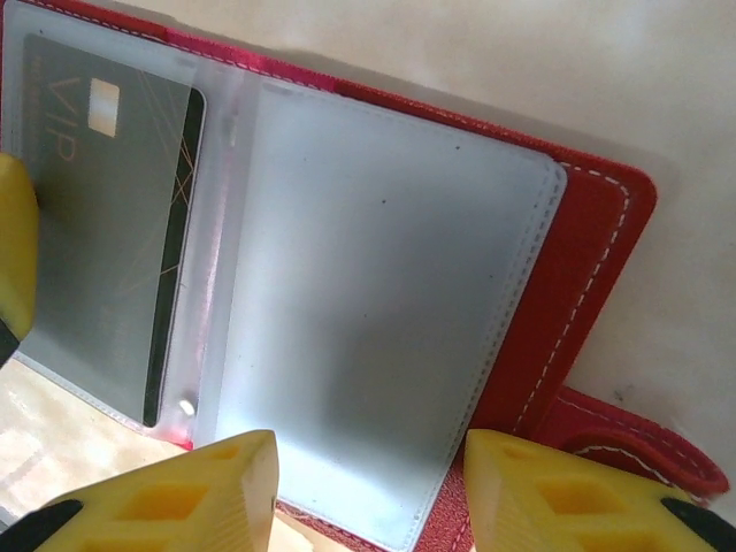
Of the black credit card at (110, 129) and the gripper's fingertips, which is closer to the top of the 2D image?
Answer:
the black credit card at (110, 129)
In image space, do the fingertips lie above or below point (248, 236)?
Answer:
below
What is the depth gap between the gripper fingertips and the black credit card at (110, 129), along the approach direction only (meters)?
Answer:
around 0.036 m
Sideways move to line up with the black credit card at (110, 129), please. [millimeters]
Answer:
58 mm left
